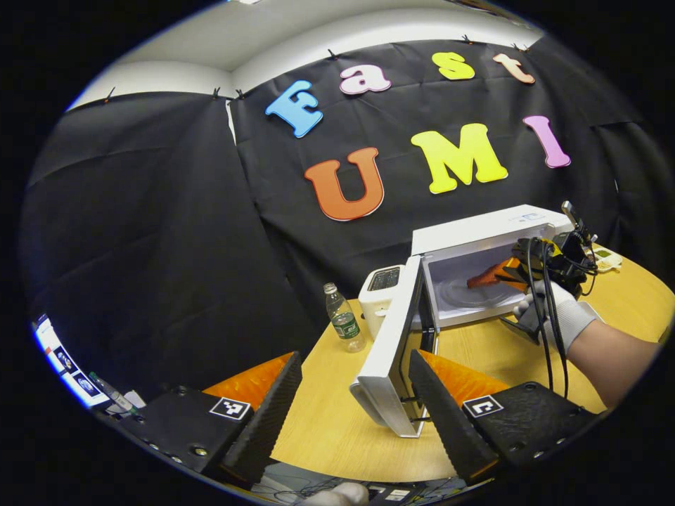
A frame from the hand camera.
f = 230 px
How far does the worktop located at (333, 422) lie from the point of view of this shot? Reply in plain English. The camera is 32.4 cm from the worktop located at (333, 422).
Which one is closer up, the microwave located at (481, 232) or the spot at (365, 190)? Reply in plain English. I'd say the microwave located at (481, 232).
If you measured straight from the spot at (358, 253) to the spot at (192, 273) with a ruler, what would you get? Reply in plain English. Around 62.6 cm, point to point.
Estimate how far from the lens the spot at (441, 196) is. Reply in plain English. Approximately 76.7 cm.
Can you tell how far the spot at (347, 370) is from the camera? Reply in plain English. Approximately 47.9 cm.
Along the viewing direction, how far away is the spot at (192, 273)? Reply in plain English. It's 63.9 cm away.
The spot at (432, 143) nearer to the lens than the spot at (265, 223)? yes
